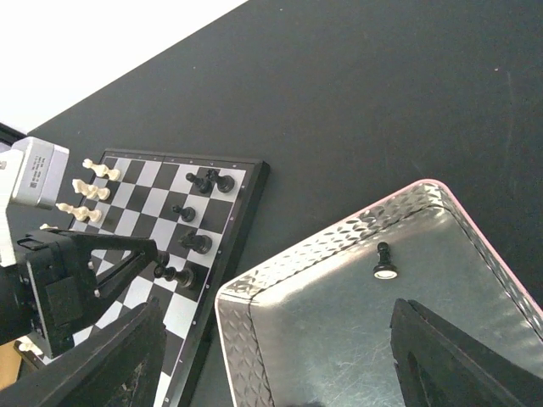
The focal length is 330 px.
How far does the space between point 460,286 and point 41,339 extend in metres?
0.258

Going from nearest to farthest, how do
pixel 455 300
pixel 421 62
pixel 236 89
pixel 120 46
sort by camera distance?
1. pixel 455 300
2. pixel 421 62
3. pixel 236 89
4. pixel 120 46

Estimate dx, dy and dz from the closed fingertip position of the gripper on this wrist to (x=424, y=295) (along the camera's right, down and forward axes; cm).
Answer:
(9.8, 2.6, 11.8)

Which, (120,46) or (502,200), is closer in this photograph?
(502,200)

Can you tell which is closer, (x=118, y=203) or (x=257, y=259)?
(x=257, y=259)

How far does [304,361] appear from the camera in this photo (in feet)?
0.775

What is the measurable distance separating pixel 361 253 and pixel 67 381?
215 mm

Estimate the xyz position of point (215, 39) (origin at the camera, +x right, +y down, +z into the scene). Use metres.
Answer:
(-0.072, -0.228, 0.456)

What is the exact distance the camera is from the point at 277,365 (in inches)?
9.65

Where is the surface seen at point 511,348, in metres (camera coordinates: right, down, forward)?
(0.135, 0.080, 0.182)

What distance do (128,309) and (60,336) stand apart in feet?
0.460

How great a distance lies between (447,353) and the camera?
6.5cm

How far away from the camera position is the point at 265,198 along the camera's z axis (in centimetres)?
31.0

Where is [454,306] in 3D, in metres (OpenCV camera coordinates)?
(0.115, 0.063, 0.203)

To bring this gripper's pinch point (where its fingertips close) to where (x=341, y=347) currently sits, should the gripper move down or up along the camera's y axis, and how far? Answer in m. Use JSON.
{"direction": "down", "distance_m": 0.065}

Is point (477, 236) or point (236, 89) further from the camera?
point (236, 89)

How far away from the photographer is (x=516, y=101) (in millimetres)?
229

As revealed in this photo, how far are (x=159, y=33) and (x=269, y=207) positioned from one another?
0.399 m

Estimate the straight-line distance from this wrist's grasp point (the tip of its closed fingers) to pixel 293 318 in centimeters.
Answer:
16.6

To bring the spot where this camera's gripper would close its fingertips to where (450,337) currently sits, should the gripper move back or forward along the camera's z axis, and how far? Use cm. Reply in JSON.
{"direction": "back", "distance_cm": 2.8}

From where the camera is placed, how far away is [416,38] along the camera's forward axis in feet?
0.952

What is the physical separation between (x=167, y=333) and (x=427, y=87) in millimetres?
303

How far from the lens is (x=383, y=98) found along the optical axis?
28.5cm

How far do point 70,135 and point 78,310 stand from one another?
19.34 inches

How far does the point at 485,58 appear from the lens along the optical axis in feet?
0.823

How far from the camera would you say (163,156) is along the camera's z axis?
392 mm

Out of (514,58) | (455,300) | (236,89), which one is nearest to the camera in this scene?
(455,300)
